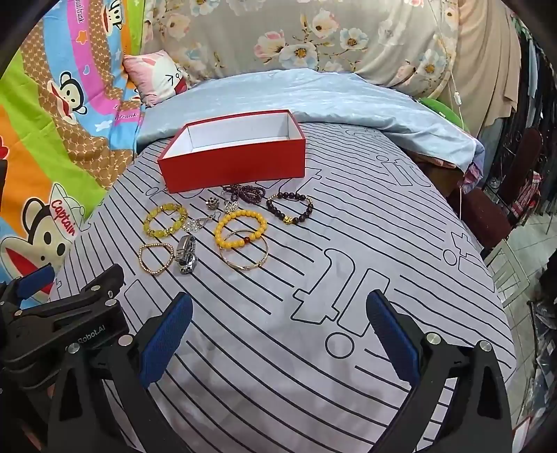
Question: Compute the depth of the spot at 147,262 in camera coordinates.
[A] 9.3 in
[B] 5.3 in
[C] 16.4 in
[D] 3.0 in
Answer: [A] 9.3 in

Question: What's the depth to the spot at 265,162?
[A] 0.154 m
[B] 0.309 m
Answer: [B] 0.309 m

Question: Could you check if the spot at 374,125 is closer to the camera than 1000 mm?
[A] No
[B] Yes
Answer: [B] Yes

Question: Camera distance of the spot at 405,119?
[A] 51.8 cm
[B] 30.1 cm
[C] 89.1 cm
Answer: [A] 51.8 cm

